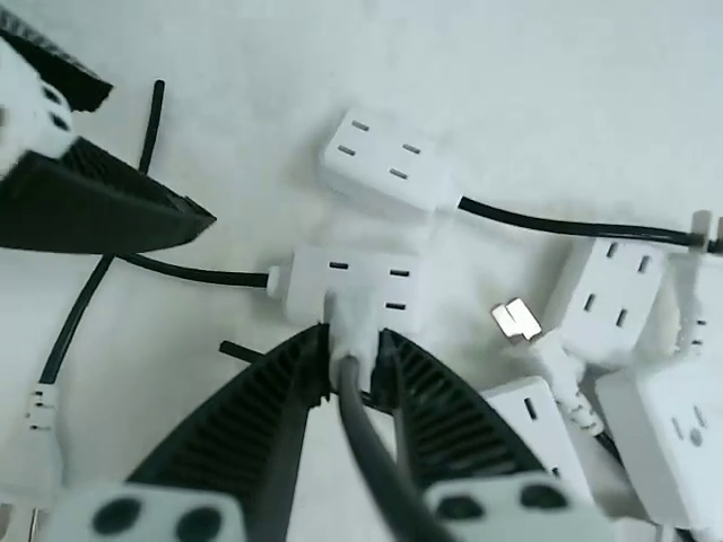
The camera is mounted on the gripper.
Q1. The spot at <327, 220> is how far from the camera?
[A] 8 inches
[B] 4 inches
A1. [A]

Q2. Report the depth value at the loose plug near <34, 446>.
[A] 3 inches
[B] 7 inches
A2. [B]

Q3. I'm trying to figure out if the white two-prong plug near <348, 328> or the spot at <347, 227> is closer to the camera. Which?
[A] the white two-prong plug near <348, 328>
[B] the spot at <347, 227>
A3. [A]

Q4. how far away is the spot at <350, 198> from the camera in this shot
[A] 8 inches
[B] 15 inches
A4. [A]

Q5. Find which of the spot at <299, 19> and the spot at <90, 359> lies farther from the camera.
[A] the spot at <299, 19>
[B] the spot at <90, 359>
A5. [A]

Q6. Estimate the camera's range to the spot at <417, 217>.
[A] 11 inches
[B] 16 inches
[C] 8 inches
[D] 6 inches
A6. [C]

